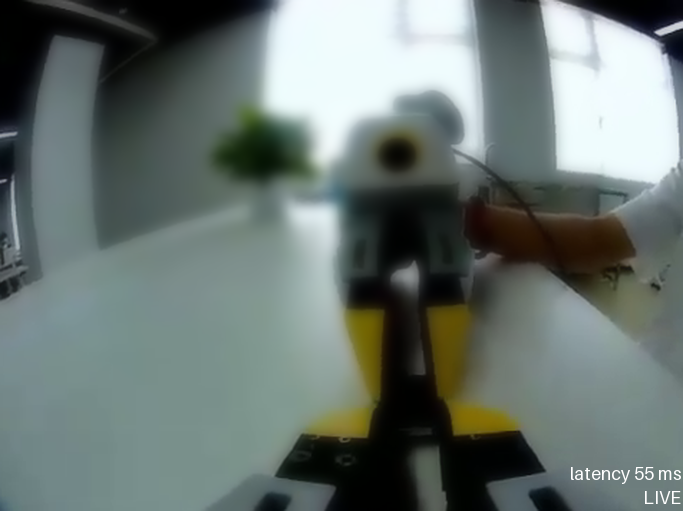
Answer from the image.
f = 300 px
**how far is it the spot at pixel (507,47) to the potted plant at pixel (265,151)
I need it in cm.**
225 centimeters

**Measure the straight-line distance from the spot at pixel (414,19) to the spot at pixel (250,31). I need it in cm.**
140 centimeters

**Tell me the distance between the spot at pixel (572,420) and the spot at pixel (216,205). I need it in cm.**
271 centimeters

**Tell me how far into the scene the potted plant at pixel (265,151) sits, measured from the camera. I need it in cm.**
85 centimeters

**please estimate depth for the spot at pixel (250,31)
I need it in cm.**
204 centimeters

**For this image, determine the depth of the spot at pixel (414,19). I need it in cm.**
190 centimeters

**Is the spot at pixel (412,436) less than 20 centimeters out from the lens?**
Yes

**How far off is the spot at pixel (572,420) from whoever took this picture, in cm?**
9 centimeters

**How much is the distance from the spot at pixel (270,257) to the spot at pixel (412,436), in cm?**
36 centimeters

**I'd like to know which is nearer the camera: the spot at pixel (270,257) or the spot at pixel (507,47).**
The spot at pixel (270,257)

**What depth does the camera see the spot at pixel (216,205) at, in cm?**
247 centimeters

